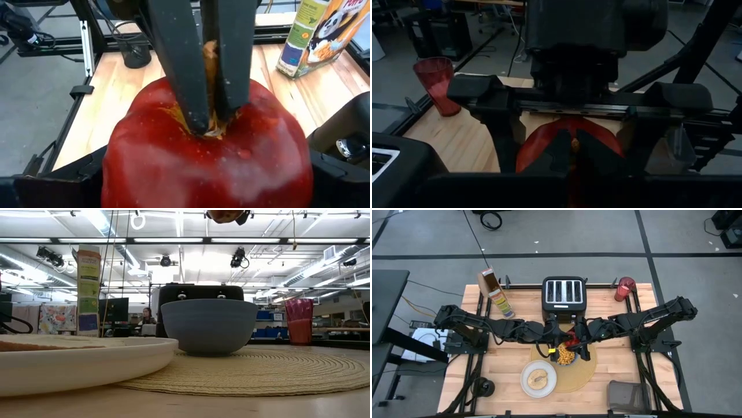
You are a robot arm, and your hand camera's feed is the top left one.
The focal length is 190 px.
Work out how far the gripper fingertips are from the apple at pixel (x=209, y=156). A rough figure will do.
2 in
